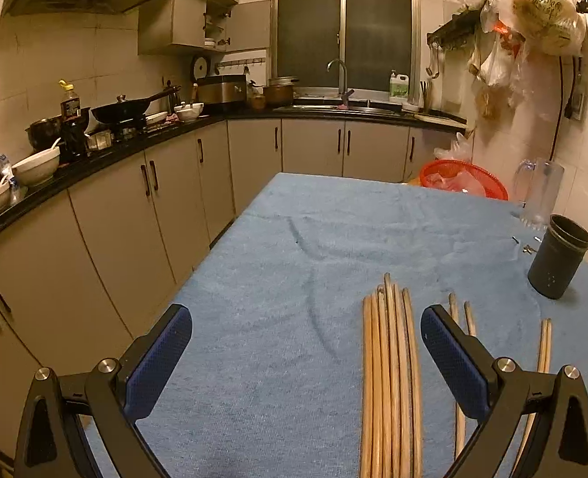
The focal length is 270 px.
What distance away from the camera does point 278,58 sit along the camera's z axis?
70.46 inches

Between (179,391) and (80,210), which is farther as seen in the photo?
(80,210)

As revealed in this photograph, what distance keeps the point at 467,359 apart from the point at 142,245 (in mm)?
1135

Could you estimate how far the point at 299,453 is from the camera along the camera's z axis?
0.485 feet

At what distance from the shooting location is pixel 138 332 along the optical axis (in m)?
0.96

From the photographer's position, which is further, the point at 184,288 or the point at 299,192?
the point at 299,192

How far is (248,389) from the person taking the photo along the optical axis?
19.5 centimetres

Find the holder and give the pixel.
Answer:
(558, 260)

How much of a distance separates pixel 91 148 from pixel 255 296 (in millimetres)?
909

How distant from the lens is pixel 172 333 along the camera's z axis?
8.9 centimetres

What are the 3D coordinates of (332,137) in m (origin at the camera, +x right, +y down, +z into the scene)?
(0.214, -0.572, 1.444)

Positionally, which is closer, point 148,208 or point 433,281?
point 433,281

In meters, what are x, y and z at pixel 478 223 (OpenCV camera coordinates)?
(0.353, -0.026, 0.433)

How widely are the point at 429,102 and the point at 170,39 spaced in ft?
5.79

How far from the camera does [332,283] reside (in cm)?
31.0

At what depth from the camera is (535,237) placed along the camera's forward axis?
15.21 inches

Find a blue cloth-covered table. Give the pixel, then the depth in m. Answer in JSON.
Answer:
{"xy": [309, 242], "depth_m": 0.383}

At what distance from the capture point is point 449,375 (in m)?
0.08

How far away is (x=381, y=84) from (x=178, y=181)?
1.60 m
